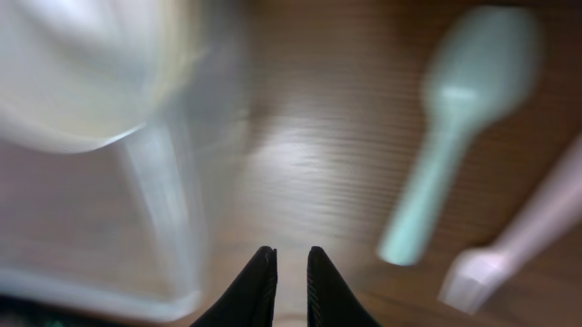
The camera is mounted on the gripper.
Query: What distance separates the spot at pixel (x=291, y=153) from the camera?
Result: In camera coordinates, the spot at pixel (x=291, y=153) has a depth of 18 cm.
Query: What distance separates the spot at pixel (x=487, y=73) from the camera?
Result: In camera coordinates, the spot at pixel (x=487, y=73) has a depth of 14 cm.
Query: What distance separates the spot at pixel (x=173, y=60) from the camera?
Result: In camera coordinates, the spot at pixel (x=173, y=60) has a depth of 16 cm.
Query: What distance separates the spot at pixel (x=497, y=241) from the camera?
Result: In camera coordinates, the spot at pixel (x=497, y=241) has a depth of 18 cm.
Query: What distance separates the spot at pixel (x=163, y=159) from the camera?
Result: In camera coordinates, the spot at pixel (x=163, y=159) has a depth of 20 cm.
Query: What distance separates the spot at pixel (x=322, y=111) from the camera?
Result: In camera coordinates, the spot at pixel (x=322, y=111) has a depth of 16 cm.
